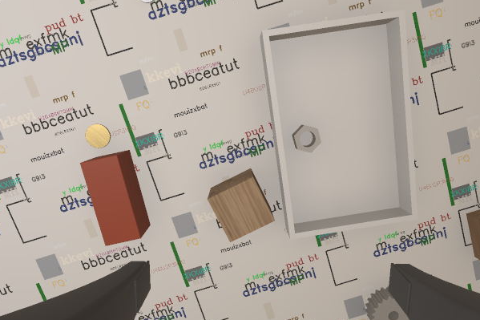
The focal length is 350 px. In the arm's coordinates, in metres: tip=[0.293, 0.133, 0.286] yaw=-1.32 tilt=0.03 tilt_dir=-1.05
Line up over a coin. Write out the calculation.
Coin: pixel (98, 135)
Going straight down, the gripper lands at: (248, 167)
Gap right in the image ≈ -0.157 m
Gap up in the image ≈ 0.033 m
Image right, in the arm's axes = (cos(yaw), sin(yaw)) = (cos(-1.32), sin(-1.32)) = (0.248, -0.969)
Image up, in the arm's axes = (-sin(yaw), cos(yaw)) = (0.969, 0.248)
Move = gap right × image right + gap up × image up = -0.157 × (0.248, -0.969) + 0.033 × (0.969, 0.248) = (-0.007, 0.160) m
Target = tip + move = (0.293, 0.133) + (-0.007, 0.160) = (0.286, 0.293) m
Distance to move = √((-0.007)² + 0.160²) = 0.160 m
Already lined up (within 0.02 m)? 0.160 ≥ 0.02, so no
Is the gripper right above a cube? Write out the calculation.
Cube: pixel (240, 205)
Going straight down, the gripper lands at: (248, 167)
Gap right in the image ≈ -0.008 m
Gap up in the image ≈ -0.029 m
Image right, in the arm's axes = (cos(yaw), sin(yaw)) = (cos(-1.32), sin(-1.32)) = (0.248, -0.969)
Image up, in the arm's axes = (-sin(yaw), cos(yaw)) = (0.969, 0.248)
Move = gap right × image right + gap up × image up = -0.008 × (0.248, -0.969) + (-0.029) × (0.969, 0.248) = (-0.030, 0.001) m
Target = tip + move = (0.293, 0.133) + (-0.030, 0.001) = (0.263, 0.134) m
Distance to move = √((-0.030)² + 0.001²) = 0.030 m
Lined up (within 0.02 m)? 0.030 ≥ 0.02, so no
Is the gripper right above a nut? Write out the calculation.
Nut: pixel (312, 143)
Going straight down, the gripper lands at: (248, 167)
Gap right in the image ≈ 0.067 m
Gap up in the image ≈ 0.028 m
Image right, in the arm's axes = (cos(yaw), sin(yaw)) = (cos(-1.32), sin(-1.32)) = (0.248, -0.969)
Image up, in the arm's axes = (-sin(yaw), cos(yaw)) = (0.969, 0.248)
Move = gap right × image right + gap up × image up = 0.067 × (0.248, -0.969) + 0.028 × (0.969, 0.248) = (0.044, -0.058) m
Target = tip + move = (0.293, 0.133) + (0.044, -0.058) = (0.337, 0.075) m
Distance to move = √(0.044² + (-0.058)²) = 0.073 m
Lined up (within 0.02 m)? 0.073 ≥ 0.02, so no
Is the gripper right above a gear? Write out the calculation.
Gear: pixel (386, 313)
Going straight down, the gripper lands at: (248, 167)
Gap right in the image ≈ 0.159 m
Gap up in the image ≈ -0.162 m
Image right, in the arm's axes = (cos(yaw), sin(yaw)) = (cos(-1.32), sin(-1.32)) = (0.248, -0.969)
Image up, in the arm's axes = (-sin(yaw), cos(yaw)) = (0.969, 0.248)
Move = gap right × image right + gap up × image up = 0.159 × (0.248, -0.969) + (-0.162) × (0.969, 0.248) = (-0.118, -0.194) m
Target = tip + move = (0.293, 0.133) + (-0.118, -0.194) = (0.175, -0.061) m
Distance to move = √((-0.118)² + (-0.194)²) = 0.227 m
Lined up (within 0.02 m)? 0.227 ≥ 0.02, so no
